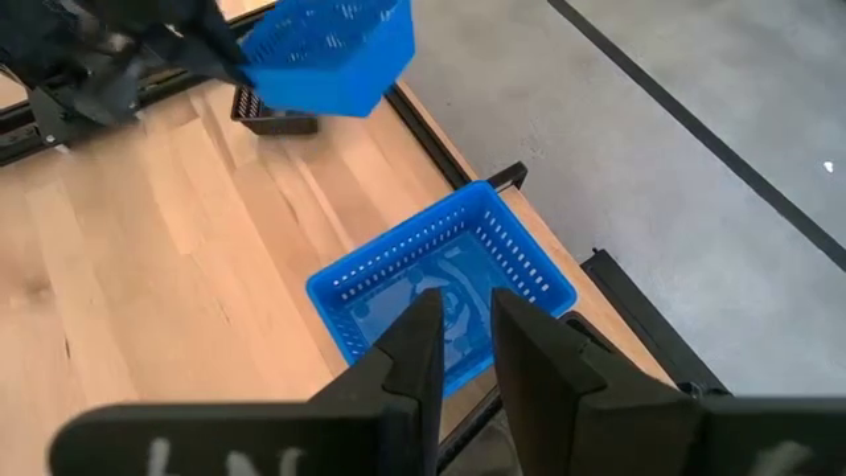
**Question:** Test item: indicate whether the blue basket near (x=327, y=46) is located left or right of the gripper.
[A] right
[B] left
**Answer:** [B]

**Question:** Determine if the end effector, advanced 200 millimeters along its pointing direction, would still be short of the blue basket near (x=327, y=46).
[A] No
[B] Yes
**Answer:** [B]

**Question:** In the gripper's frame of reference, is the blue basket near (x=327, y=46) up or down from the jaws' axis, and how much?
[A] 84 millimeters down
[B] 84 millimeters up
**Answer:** [B]

